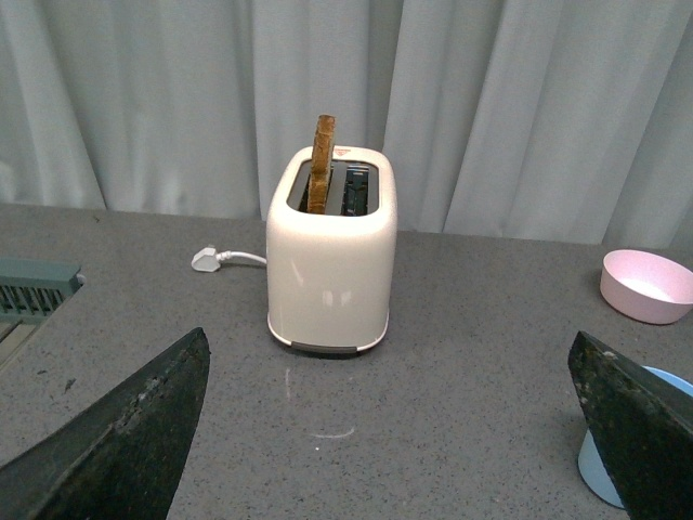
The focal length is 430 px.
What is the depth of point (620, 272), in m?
0.609
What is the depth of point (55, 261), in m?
0.602
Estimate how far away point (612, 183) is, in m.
0.645
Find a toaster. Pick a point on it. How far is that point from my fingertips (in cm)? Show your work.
Where the fingertips would meet: pixel (389, 345), depth ≈ 10.2 cm
Toaster: pixel (329, 257), depth ≈ 39.2 cm
Forward = object depth − fingertip depth = 39.2 − 10.2 = 29.0 cm
Right of the fingertips ≈ -2.5 cm
Down from the fingertips ≈ -2.7 cm
Total distance = √(forward² + right² + down²) = √(29.0² + (-2.5)² + (-2.7)²) = 29.2 cm
